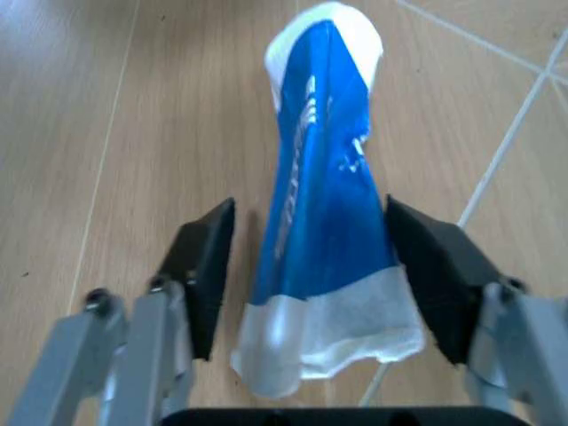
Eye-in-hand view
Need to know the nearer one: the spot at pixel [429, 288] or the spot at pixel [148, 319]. the spot at pixel [148, 319]
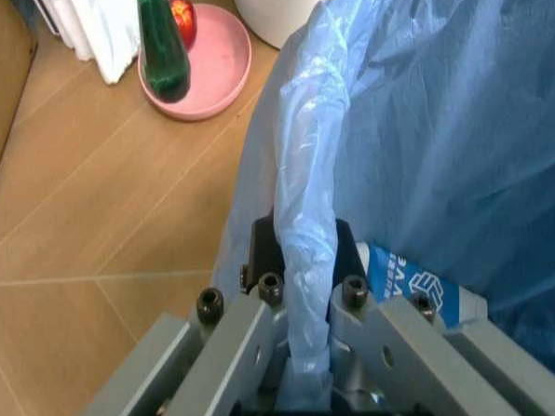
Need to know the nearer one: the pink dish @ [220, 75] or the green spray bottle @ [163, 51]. the green spray bottle
